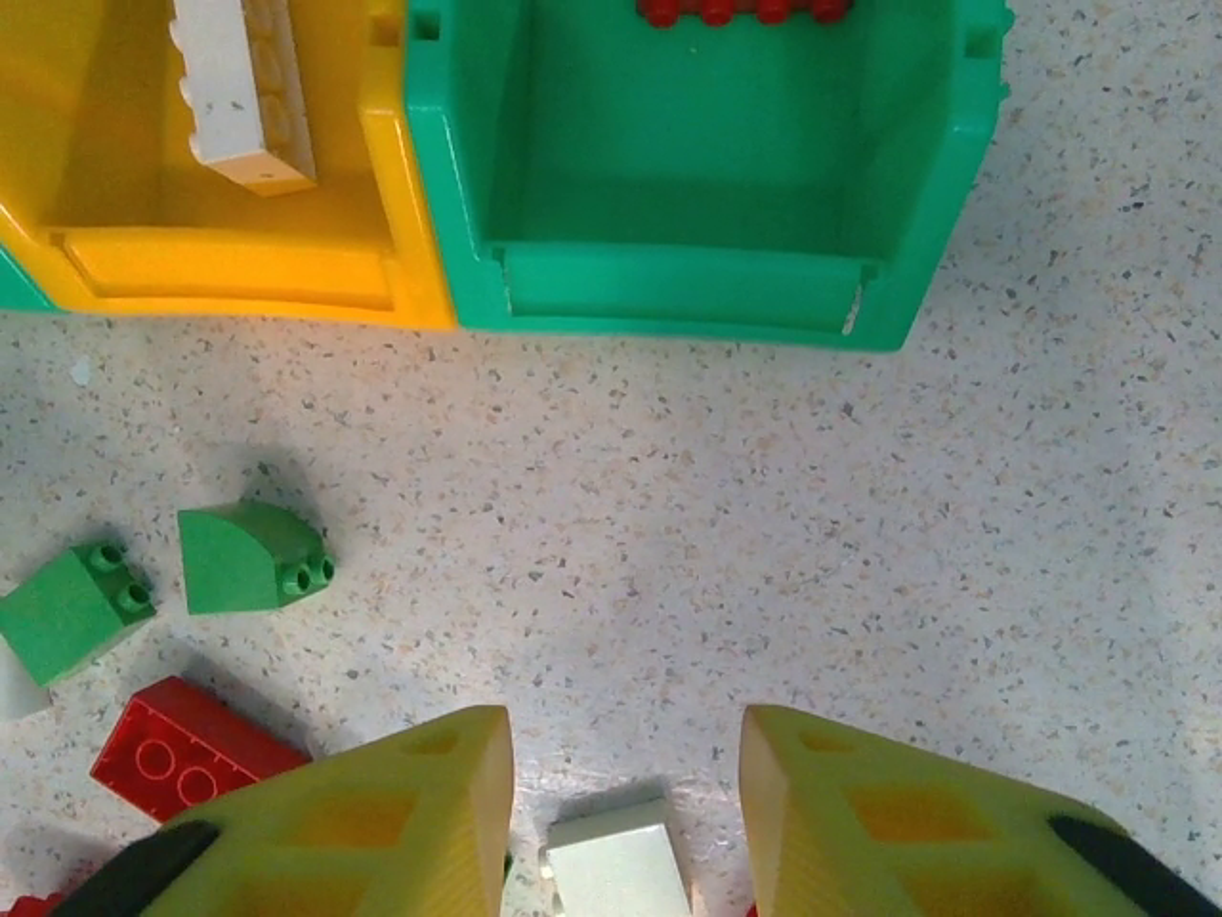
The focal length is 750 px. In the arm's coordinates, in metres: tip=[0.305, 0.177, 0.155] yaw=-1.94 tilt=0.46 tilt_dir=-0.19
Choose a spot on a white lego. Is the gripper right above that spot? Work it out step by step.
White lego: pixel (239, 86)
Spot straight below the gripper: (663, 572)
Gap right in the picture ≈ -0.113 m
Gap up in the picture ≈ 0.141 m
Picture right, in the arm's axes = (cos(yaw), sin(yaw)) = (cos(-1.94), sin(-1.94)) = (-0.361, -0.933)
Picture up, in the arm's axes = (-sin(yaw), cos(yaw)) = (0.933, -0.361)
Move = gap right · picture right + gap up · picture up = -0.113 · (-0.361, -0.933) + 0.141 · (0.933, -0.361) = (0.172, 0.055) m
Target = tip + move = (0.305, 0.177) + (0.172, 0.055) = (0.477, 0.232) m
Distance to move = √(0.172² + 0.055²) = 0.181 m
Lined up (within 0.02 m)? 0.181 ≥ 0.02, so no
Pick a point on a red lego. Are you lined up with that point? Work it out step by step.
Red lego: pixel (180, 749)
Spot straight below the gripper: (663, 572)
Gap right in the picture ≈ -0.151 m
Gap up in the picture ≈ -0.053 m
Picture right, in the arm's axes = (cos(yaw), sin(yaw)) = (cos(-1.94), sin(-1.94)) = (-0.361, -0.933)
Picture up, in the arm's axes = (-sin(yaw), cos(yaw)) = (0.933, -0.361)
Move = gap right · picture right + gap up · picture up = -0.151 · (-0.361, -0.933) + (-0.053) · (0.933, -0.361) = (0.005, 0.160) m
Target = tip + move = (0.305, 0.177) + (0.005, 0.160) = (0.310, 0.337) m
Distance to move = √(0.005² + 0.160²) = 0.160 m
Lined up (within 0.02 m)? 0.160 ≥ 0.02, so no
